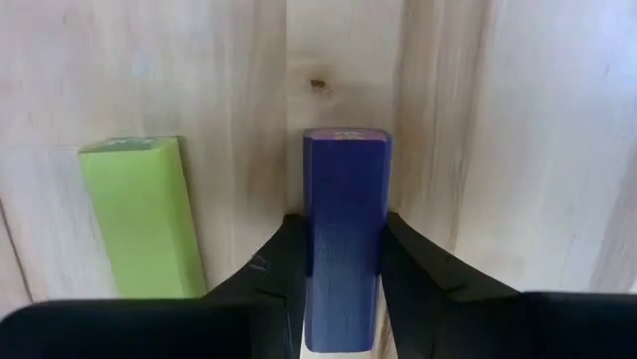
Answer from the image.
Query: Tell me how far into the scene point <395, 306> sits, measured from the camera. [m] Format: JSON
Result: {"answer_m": 0.084}
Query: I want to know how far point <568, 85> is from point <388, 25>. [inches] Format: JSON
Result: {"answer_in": 2.3}
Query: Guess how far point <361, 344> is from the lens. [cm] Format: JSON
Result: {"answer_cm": 10.7}
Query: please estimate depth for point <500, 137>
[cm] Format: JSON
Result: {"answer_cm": 10.1}
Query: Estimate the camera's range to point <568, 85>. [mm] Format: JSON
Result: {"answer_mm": 96}
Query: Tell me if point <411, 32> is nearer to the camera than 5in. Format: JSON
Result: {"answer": true}
